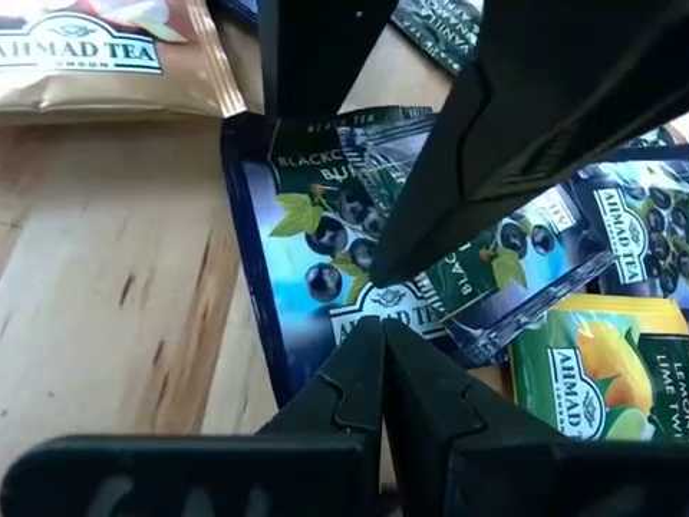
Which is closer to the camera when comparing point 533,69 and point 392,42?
point 533,69

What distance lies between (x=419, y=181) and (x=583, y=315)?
70mm

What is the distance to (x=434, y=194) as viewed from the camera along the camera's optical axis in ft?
0.257

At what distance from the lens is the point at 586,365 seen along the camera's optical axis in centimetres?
11.5

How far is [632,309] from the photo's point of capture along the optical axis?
4.96 inches

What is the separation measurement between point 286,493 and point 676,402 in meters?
0.126

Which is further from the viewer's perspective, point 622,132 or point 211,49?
point 211,49

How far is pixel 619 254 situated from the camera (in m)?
0.130

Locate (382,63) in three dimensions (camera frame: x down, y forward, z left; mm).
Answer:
(-60, 145, -12)

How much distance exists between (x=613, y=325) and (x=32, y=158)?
5.80 inches

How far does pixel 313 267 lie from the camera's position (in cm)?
10.8

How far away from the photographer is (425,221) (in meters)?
0.084

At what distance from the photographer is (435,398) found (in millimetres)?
68

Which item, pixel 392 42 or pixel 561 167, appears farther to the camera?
pixel 392 42

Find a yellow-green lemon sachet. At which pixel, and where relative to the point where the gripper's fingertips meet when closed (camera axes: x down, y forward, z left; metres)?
[607,365], offset (0.007, 0.007, -0.056)

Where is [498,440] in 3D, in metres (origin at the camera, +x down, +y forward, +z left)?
(0.022, 0.056, -0.019)

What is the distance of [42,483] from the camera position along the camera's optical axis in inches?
1.31
